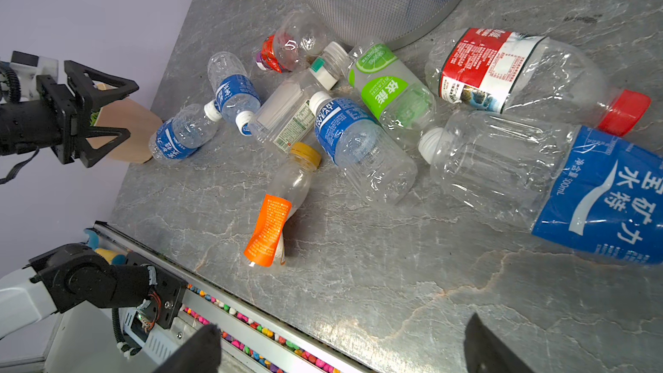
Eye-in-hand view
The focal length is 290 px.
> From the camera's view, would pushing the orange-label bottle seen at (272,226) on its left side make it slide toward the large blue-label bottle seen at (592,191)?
yes
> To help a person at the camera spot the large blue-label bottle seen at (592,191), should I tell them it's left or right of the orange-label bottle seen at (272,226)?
right
